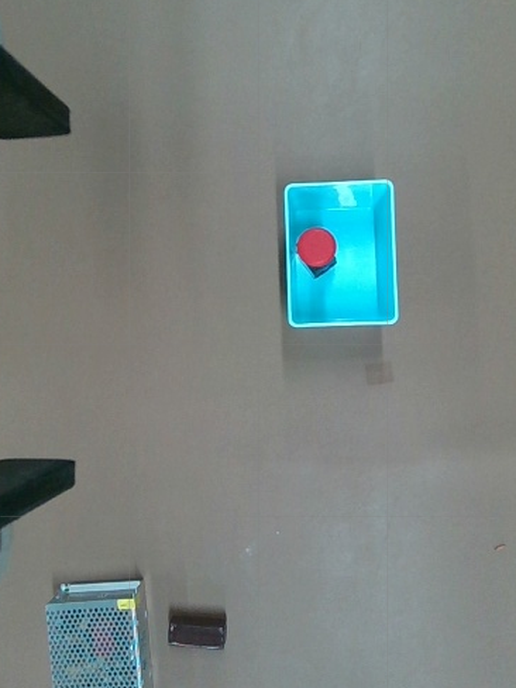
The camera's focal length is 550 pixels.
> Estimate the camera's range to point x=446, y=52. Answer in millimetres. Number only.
600
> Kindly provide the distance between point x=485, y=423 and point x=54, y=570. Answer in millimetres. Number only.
511
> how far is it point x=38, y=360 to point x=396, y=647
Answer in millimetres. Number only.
513
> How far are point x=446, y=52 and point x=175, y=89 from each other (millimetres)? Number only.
308
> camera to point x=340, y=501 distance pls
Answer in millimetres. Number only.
604
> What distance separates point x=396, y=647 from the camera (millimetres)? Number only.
598
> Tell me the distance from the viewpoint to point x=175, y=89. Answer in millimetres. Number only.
621
